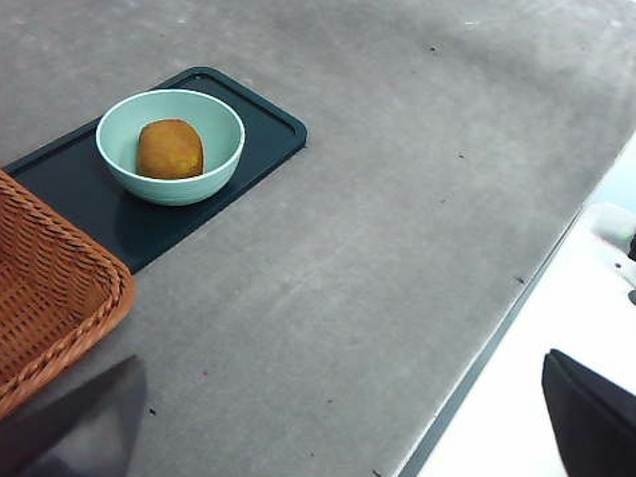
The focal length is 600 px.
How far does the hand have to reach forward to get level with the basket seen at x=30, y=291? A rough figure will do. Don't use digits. Twelve inches.
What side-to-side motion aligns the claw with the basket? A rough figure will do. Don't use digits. Nine inches left.
